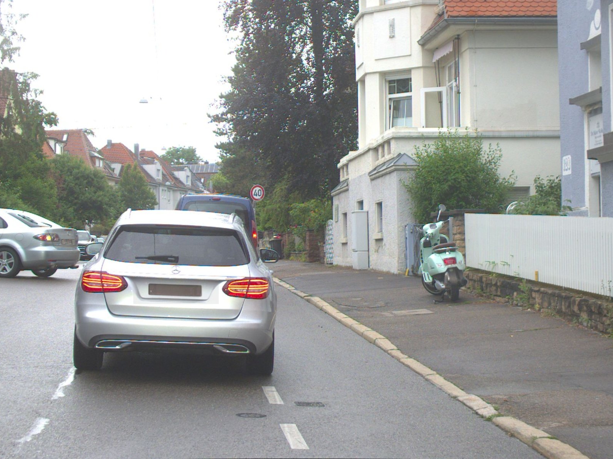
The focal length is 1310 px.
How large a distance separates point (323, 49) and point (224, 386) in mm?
29972

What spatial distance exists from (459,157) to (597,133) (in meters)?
6.18

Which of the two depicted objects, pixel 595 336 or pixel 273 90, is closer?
pixel 595 336

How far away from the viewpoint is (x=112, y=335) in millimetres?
10717

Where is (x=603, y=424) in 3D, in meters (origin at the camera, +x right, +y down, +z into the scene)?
(2.04, 1.33, 9.05)

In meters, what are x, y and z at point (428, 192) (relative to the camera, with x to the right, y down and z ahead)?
(2.60, -0.78, 27.87)

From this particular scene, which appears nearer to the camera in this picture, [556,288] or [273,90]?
[556,288]

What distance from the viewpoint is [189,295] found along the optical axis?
10.8m

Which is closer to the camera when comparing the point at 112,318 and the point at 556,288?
the point at 112,318

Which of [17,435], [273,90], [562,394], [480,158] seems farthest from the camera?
[273,90]

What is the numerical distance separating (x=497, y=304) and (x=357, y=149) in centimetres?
2076

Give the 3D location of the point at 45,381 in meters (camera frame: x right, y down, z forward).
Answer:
(-2.21, 1.28, 11.07)

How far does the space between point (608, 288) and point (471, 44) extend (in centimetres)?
1518

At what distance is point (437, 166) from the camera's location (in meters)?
27.2

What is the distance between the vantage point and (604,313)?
14966 mm

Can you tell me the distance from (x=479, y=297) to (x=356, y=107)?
801 inches

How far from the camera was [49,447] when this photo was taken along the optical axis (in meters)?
7.92

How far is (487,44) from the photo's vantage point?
28.8 m

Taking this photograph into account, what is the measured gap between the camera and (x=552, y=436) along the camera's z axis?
8.57 meters

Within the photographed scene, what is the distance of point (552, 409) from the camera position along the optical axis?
9.78m

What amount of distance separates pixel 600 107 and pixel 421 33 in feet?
36.3

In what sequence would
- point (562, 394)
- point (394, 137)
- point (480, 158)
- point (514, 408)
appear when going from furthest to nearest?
1. point (394, 137)
2. point (480, 158)
3. point (562, 394)
4. point (514, 408)

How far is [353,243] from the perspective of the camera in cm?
3671
